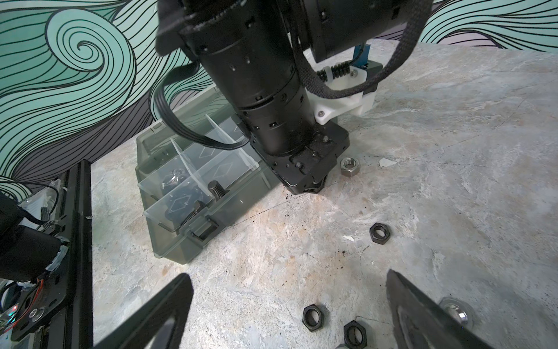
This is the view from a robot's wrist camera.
Question: Determine whether the surface at (505, 57) or the surface at (121, 278) is closer to the camera.
Answer: the surface at (121, 278)

Question: Determine whether the surface at (469, 289) or the surface at (375, 152) is closer to the camera.
Answer: the surface at (469, 289)

Question: Determine whether the surface at (356, 292) or the surface at (112, 247) is closer to the camera.
Answer: the surface at (356, 292)

Question: From the camera, how far is the surface at (189, 183)?
Answer: around 26.8 centimeters

Question: How far is the surface at (356, 292) located from the surface at (189, 183)?
Answer: around 23.4 centimeters

Question: what is distance between the surface at (375, 152) and the surface at (469, 289)
Answer: around 16.6 centimeters

